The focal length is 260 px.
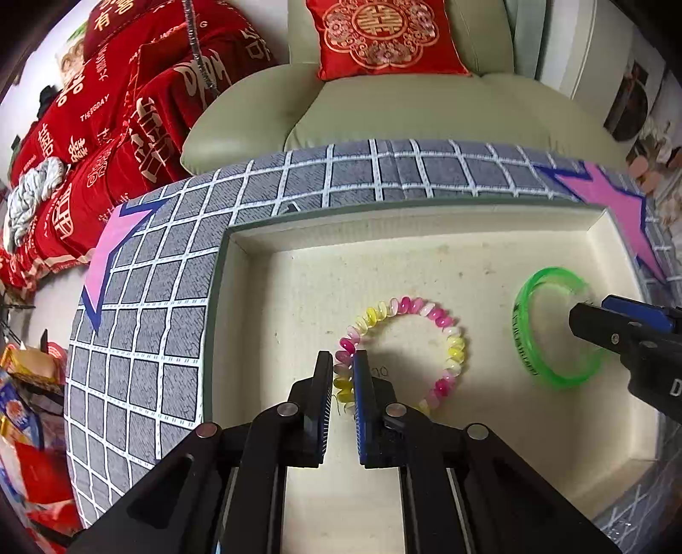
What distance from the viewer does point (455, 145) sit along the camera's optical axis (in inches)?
7.98

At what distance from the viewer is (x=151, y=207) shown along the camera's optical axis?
0.745 ft

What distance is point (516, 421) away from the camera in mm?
110

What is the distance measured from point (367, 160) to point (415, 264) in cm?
11.0

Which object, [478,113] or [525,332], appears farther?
[478,113]

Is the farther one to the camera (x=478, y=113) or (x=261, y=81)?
(x=261, y=81)

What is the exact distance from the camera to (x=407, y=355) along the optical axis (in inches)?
5.26

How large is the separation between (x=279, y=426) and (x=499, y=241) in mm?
170

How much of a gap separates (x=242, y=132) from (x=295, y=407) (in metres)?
0.48

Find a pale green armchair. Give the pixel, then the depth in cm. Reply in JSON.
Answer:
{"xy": [426, 111], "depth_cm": 38.3}

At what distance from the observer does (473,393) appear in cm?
12.1

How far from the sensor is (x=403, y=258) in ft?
0.52

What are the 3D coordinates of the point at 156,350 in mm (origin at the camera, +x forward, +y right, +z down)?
(156, -140, 44)

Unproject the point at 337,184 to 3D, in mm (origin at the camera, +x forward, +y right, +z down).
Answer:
(194, -5, -84)

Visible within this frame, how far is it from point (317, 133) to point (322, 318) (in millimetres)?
365

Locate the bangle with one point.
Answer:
(522,337)

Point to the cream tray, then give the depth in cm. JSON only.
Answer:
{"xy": [384, 239], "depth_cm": 16.4}

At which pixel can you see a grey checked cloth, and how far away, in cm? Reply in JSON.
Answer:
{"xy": [141, 367], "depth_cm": 15.2}

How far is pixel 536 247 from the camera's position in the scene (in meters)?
0.15

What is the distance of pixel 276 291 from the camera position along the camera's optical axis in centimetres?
15.9

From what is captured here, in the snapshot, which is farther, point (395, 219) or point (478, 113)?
point (478, 113)
